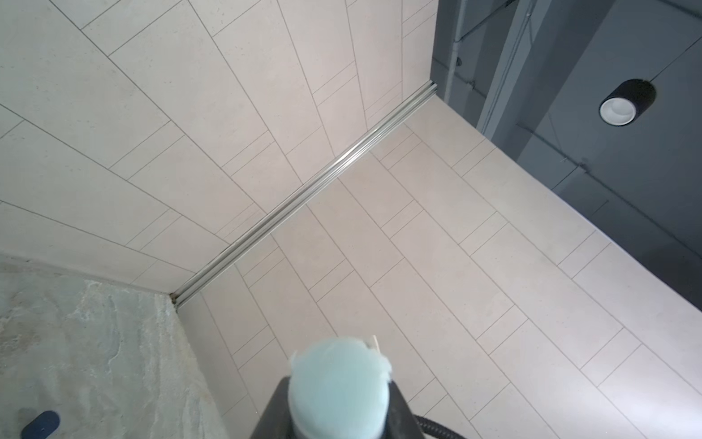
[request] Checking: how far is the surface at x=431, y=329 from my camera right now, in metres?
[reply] It's 0.729 m away.
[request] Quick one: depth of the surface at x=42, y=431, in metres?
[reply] It's roughly 0.330 m from the lens.
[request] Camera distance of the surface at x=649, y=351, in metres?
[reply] 0.668 m, roughly.
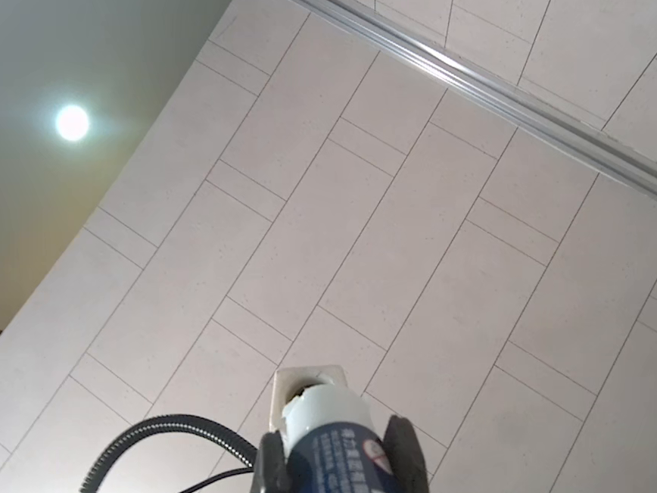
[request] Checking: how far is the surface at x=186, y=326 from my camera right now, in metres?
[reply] It's 0.751 m away.
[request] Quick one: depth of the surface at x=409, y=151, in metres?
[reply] It's roughly 0.779 m from the lens.
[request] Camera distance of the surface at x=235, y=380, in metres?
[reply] 0.716 m, roughly.
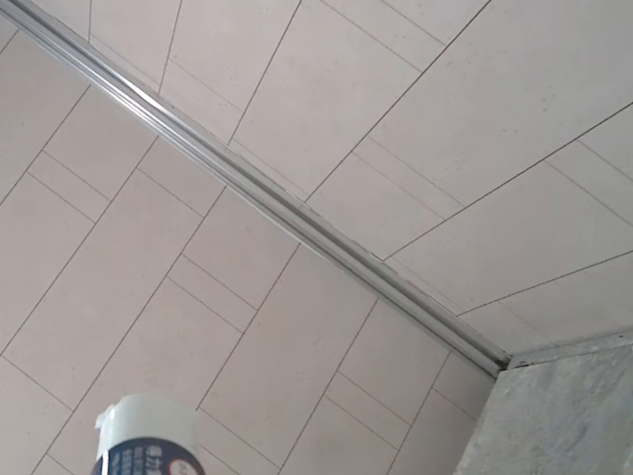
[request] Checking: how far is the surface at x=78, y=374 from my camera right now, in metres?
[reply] It's 0.725 m away.
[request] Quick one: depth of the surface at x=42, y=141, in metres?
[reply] It's roughly 0.798 m from the lens.
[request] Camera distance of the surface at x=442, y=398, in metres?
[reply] 0.895 m, roughly.
